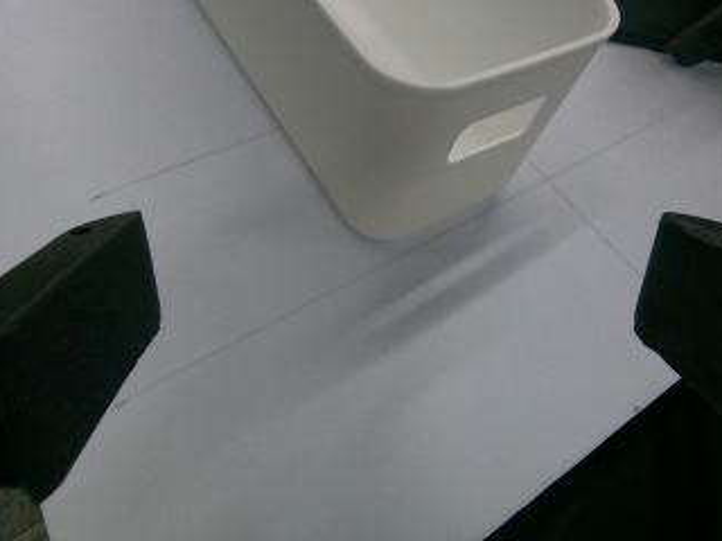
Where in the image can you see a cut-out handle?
[497,127]

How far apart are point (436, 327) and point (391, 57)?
0.539 feet

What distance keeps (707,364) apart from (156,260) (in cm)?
19.3

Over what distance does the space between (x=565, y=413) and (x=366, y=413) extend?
0.258ft

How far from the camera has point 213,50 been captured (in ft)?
0.90

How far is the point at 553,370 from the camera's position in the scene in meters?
0.20

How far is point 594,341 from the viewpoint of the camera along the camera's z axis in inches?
8.18

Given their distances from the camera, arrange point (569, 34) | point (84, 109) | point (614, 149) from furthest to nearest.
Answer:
1. point (614, 149)
2. point (84, 109)
3. point (569, 34)

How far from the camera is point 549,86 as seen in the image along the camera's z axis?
165 millimetres

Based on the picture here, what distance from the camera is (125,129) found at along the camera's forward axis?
24.0cm

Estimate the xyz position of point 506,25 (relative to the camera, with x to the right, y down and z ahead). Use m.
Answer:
(0.062, -0.105, 0.208)

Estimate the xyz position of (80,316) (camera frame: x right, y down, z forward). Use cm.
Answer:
(-4.0, 0.7, 6.9)

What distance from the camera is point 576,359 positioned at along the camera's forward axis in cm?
20.3

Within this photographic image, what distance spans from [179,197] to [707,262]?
8.04 inches

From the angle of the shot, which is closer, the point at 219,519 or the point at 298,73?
the point at 219,519

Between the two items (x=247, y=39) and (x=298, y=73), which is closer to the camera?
(x=298, y=73)

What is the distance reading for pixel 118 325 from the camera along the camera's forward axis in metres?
0.08

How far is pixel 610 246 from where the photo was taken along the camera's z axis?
0.23 metres
